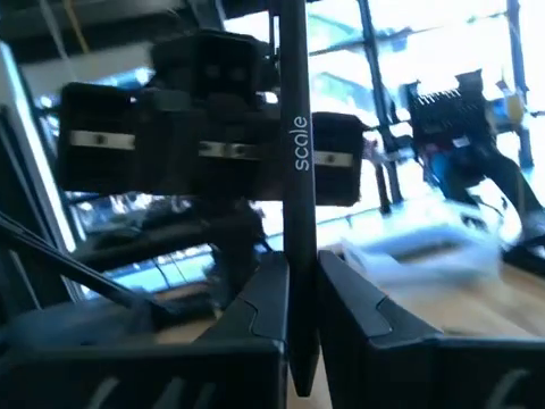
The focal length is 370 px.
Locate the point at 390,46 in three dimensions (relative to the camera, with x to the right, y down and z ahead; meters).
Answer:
(1.176, -1.589, 3.689)

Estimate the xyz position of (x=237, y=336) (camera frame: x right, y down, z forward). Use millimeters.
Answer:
(-6, 22, 61)

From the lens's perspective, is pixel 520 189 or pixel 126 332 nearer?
pixel 126 332

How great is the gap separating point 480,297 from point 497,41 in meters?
4.283

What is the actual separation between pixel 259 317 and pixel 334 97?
3865 mm

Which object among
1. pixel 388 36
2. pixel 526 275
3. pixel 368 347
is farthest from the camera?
pixel 388 36

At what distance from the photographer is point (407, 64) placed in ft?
12.197

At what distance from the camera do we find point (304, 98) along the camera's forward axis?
11.4 centimetres

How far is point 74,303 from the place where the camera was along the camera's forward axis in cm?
55.0

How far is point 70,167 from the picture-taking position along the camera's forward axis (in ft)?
0.638

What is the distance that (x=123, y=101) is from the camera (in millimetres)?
201

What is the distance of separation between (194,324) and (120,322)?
0.109 metres

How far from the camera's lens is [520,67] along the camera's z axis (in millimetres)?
3813

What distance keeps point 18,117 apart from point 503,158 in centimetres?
391.8

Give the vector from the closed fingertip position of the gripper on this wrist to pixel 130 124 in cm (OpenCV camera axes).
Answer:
(-8.8, -6.3, 9.2)

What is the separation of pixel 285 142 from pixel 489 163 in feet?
10.519

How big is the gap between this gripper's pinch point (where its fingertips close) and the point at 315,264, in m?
0.006

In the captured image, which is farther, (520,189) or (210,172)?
(520,189)

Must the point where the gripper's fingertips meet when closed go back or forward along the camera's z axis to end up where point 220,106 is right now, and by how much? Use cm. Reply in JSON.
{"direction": "forward", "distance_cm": 9.7}

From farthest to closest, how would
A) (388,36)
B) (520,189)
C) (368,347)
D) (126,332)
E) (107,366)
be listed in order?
(388,36) > (520,189) > (126,332) > (368,347) > (107,366)

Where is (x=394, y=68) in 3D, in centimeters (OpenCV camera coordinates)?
(122.9, -136.9, 371.4)

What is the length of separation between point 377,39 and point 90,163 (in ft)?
13.096

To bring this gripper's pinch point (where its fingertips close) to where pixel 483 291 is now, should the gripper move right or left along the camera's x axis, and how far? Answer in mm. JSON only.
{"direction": "right", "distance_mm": 261}

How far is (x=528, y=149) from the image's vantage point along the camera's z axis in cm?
346.7

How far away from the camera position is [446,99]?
2.178m

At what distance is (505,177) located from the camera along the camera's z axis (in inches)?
109.46
